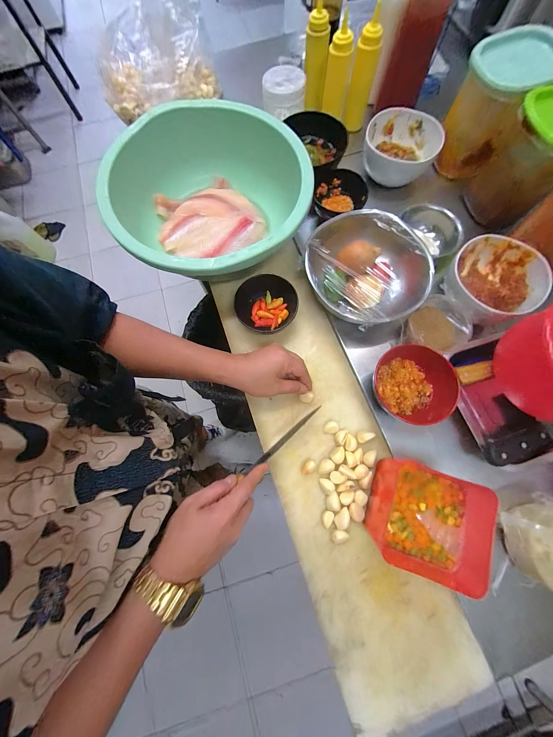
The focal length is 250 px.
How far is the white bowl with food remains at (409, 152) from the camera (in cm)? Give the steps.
Endpoints: (363, 143), (444, 143)
Physical span ≈ 17.2 cm
Apparent span = 444 − 363 = 81 px
Distance from the camera = focal length × physical span / apparent span = 250 × 17.2 / 81 = 53.1 cm
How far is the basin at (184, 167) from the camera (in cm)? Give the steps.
Endpoints: (96, 190), (313, 190)
Physical span ≈ 39.7 cm
Apparent span = 313 − 96 = 217 px
Distance from the camera = focal length × physical span / apparent span = 250 × 39.7 / 217 = 45.7 cm
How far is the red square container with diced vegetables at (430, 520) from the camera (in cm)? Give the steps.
Endpoints: (367, 502), (492, 548)
Physical span ≈ 18.8 cm
Apparent span = √((492 − 367)² + (548 − 502)²) = 133 px
Distance from the camera = focal length × physical span / apparent span = 250 × 18.8 / 133 = 35.3 cm
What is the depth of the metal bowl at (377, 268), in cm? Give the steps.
Endpoints: (304, 268), (434, 268)
Physical span ≈ 23.9 cm
Apparent span = 434 − 304 = 130 px
Distance from the camera = focal length × physical span / apparent span = 250 × 23.9 / 130 = 46.0 cm
